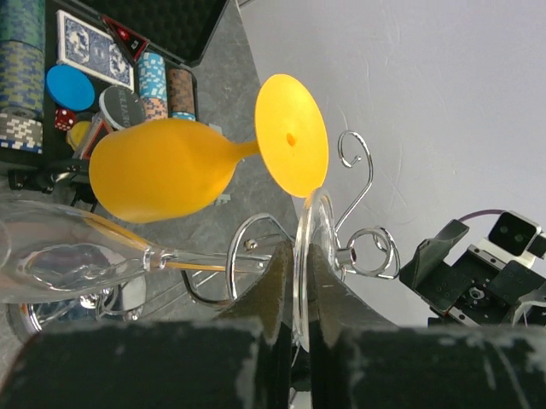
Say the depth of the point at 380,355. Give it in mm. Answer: 31
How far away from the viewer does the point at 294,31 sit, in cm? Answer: 84.9
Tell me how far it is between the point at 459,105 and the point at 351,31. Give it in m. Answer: 0.280
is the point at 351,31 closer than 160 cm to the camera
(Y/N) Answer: Y.
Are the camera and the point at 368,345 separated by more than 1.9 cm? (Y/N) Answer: Y.
